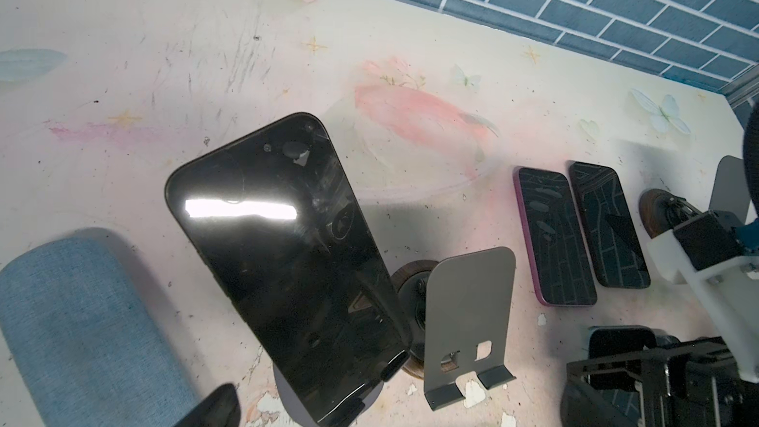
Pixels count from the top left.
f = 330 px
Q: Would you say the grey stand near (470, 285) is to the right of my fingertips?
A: yes
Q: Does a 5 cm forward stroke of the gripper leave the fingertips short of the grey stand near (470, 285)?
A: yes
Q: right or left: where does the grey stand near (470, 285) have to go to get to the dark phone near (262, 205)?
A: left
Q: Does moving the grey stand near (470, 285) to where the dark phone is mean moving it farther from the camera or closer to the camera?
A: closer
